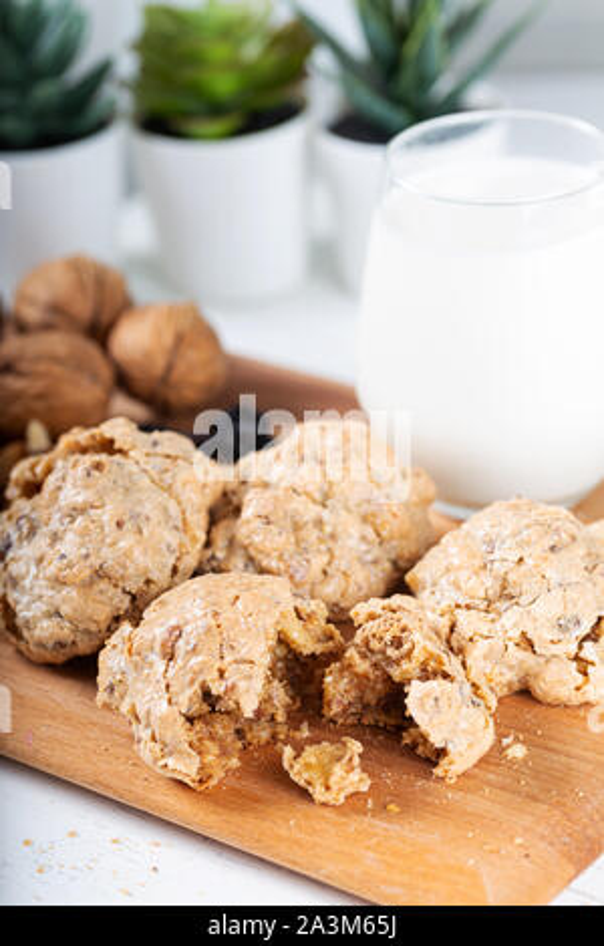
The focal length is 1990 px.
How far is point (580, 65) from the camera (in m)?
0.893
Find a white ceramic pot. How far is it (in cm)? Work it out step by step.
Pixel: (230, 210)
Opposite edges: (137, 129), (284, 292)
Span in the image = √((284 - 137)² + (292 - 129)²) = 219 px
True span ≈ 8.4 cm
Depth = focal length × true span / span in the image = 1990 × 8.4 / 219 = 76.3 cm
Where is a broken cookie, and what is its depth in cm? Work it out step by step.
Pixel: (212, 671)
Opposite edges: (133, 729), (319, 602)
Span in the image = √((319 - 133)² + (729 - 602)²) = 225 px
True span ≈ 5.8 cm
Depth = focal length × true span / span in the image = 1990 × 5.8 / 225 = 51.3 cm
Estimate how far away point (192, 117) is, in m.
0.756
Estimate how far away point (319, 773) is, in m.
0.503
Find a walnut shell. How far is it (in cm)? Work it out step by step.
Pixel: (168, 357)
Opposite edges: (121, 319), (216, 393)
Span in the image = √((216 - 121)² + (393 - 319)²) = 120 px
True span ≈ 4.0 cm
Depth = focal length × true span / span in the image = 1990 × 4.0 / 120 = 66.3 cm
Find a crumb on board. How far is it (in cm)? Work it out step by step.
Pixel: (327, 769)
Opposite edges: (282, 761), (369, 777)
Span in the image = √((369 - 282)² + (777 - 761)²) = 88 px
True span ≈ 2.2 cm
Depth = focal length × true span / span in the image = 1990 × 2.2 / 88 = 49.8 cm
